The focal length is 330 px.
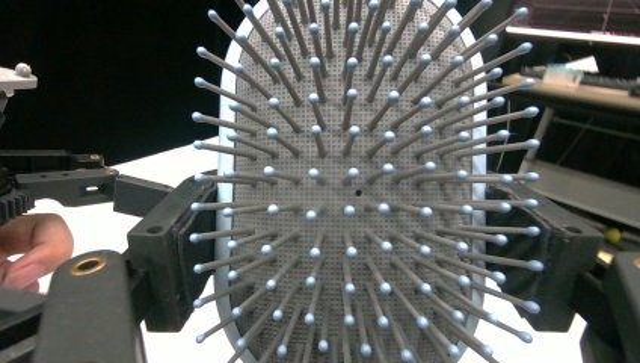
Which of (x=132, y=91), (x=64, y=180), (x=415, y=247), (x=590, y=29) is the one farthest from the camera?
(x=590, y=29)

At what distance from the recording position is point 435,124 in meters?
0.085

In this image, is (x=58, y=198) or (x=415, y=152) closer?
(x=415, y=152)

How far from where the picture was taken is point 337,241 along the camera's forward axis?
8.3 centimetres

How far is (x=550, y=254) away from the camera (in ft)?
0.227

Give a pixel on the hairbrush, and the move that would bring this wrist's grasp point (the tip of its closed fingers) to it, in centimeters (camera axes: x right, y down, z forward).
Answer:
(355, 188), offset (0.0, -0.5, -2.9)

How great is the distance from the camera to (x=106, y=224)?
1.132ft

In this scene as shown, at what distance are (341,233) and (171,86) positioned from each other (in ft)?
3.476

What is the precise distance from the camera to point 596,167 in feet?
4.394

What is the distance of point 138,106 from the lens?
936 millimetres

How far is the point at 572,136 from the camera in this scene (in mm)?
1359

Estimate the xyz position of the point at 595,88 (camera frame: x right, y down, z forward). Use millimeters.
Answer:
(881, -295, 1039)

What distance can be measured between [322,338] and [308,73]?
6.5cm

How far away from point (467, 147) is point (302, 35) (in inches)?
1.94

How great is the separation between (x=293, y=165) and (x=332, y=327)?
41mm

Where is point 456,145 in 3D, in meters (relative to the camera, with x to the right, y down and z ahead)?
(0.034, -0.009, 0.081)

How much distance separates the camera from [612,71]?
1.261m

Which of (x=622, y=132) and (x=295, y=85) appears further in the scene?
(x=622, y=132)
